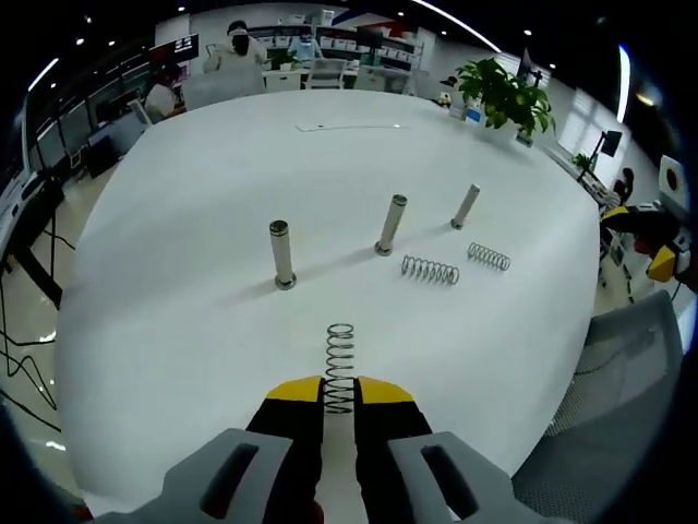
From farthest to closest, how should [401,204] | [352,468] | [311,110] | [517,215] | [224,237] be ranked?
[311,110]
[517,215]
[224,237]
[401,204]
[352,468]

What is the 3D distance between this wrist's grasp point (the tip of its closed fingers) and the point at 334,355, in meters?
0.04

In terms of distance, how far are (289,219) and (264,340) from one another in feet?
0.41

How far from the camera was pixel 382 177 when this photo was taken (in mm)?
297

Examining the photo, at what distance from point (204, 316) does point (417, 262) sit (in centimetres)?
19.0

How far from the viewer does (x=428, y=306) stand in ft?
0.59

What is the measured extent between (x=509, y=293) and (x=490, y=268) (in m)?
0.04

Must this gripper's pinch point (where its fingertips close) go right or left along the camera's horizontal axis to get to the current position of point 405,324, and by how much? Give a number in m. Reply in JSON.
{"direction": "right", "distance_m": 0.043}

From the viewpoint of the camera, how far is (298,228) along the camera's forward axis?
0.716 ft

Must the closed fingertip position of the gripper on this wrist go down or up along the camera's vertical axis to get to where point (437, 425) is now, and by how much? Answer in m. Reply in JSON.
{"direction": "down", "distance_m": 0.045}

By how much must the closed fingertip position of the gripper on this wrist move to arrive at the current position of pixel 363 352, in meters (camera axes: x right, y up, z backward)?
(0.010, 0.004, -0.037)

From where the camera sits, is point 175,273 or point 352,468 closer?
point 352,468

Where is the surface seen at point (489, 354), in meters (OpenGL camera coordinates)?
(0.122, -0.068, -0.157)

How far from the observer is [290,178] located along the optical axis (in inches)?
10.79

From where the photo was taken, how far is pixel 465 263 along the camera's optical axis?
215 mm

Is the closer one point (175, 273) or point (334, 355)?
point (334, 355)

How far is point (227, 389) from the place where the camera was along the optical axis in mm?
125

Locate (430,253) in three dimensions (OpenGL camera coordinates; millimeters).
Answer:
(86, 19, -217)

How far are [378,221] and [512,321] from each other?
0.17 meters

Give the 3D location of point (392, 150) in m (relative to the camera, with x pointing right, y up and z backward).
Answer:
(0.088, 0.222, -0.368)

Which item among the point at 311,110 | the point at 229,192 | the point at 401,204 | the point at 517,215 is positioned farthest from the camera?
the point at 311,110

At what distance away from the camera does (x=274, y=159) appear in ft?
1.00

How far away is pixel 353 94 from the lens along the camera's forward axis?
2.488ft

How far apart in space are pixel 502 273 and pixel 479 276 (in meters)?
0.04

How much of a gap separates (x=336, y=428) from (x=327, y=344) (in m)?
0.06

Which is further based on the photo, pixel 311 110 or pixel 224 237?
pixel 311 110

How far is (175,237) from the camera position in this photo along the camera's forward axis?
198 millimetres
